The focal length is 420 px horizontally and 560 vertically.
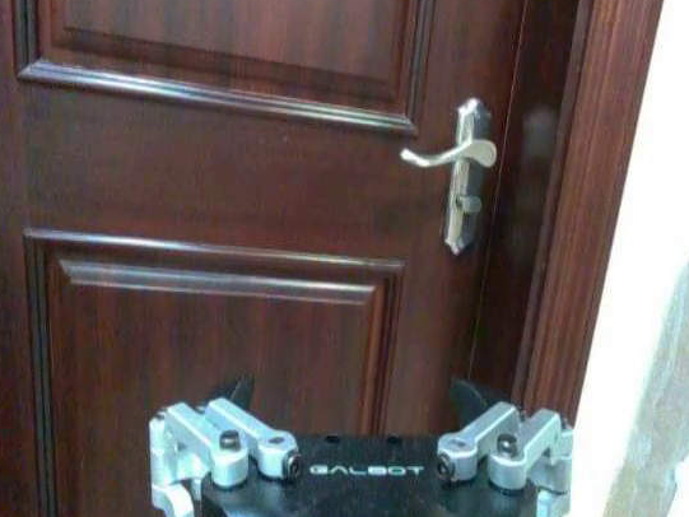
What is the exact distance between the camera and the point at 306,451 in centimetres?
13.6

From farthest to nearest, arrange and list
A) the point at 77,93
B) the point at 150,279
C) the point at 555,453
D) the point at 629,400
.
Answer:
the point at 629,400 → the point at 150,279 → the point at 77,93 → the point at 555,453

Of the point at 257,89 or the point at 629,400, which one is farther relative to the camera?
the point at 629,400

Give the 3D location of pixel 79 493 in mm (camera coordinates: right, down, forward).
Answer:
(-345, 229, 527)

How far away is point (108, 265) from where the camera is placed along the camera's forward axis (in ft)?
1.562

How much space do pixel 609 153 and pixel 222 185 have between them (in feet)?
1.380

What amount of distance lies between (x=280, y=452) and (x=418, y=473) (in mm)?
43

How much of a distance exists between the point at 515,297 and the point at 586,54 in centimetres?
20.9

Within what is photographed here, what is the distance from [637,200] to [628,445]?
241 millimetres

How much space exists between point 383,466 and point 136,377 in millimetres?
467

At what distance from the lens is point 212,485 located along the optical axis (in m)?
0.123

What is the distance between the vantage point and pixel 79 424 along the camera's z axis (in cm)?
50.8

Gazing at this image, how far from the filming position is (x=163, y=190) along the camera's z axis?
0.470 meters

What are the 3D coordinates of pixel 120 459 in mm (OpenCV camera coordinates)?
(-291, 195, 527)

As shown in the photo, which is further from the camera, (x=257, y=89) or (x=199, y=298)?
(x=199, y=298)

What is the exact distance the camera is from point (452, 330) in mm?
573

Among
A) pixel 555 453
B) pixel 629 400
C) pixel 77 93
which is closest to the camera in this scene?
pixel 555 453

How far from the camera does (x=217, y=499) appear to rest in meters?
0.117

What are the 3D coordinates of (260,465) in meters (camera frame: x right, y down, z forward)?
(-0.026, 0.048, 0.129)

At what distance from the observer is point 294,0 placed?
1.499ft

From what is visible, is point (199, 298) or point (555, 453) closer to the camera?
point (555, 453)

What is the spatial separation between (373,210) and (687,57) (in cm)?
35.9

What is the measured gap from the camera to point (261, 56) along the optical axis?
462 millimetres
